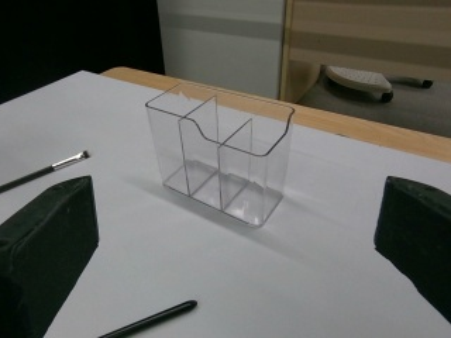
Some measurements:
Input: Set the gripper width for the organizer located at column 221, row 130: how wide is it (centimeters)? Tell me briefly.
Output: In reality, the organizer located at column 221, row 130 is 13.3 cm wide.
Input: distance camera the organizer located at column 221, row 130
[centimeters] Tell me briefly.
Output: The depth of the organizer located at column 221, row 130 is 32.0 cm.
